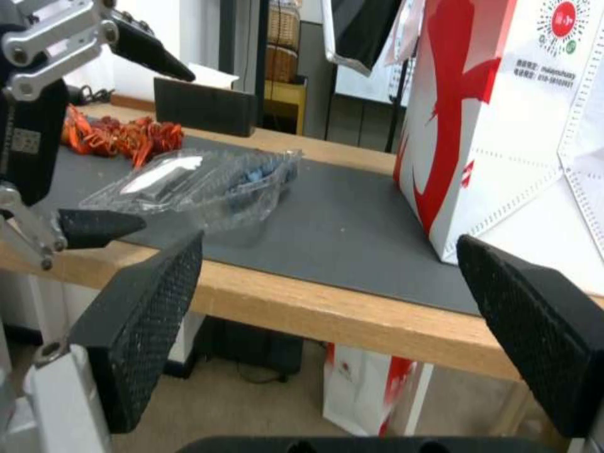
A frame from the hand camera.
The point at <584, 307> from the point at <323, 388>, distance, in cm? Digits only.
123.5
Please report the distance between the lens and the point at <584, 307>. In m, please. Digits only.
0.077
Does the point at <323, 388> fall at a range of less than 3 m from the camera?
yes
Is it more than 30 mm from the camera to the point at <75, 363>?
yes
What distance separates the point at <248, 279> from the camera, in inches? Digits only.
10.5
